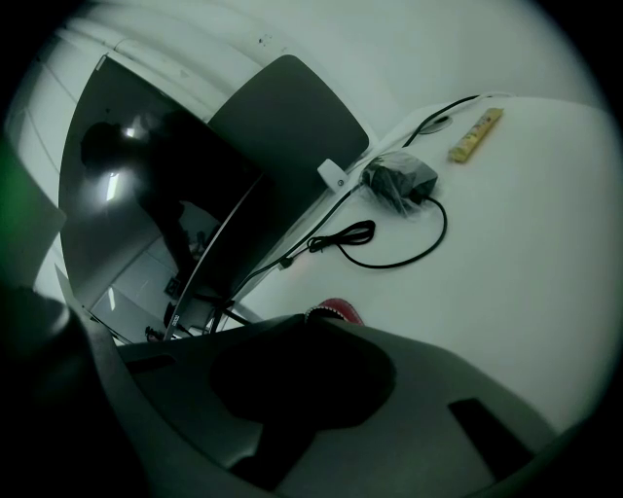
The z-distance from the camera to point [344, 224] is 196 millimetres.
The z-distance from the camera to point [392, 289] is 104 millimetres.
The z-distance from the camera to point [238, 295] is 330 millimetres.
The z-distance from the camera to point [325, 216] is 229 millimetres.
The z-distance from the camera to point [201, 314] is 314 millimetres.
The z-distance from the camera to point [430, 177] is 106 millimetres.
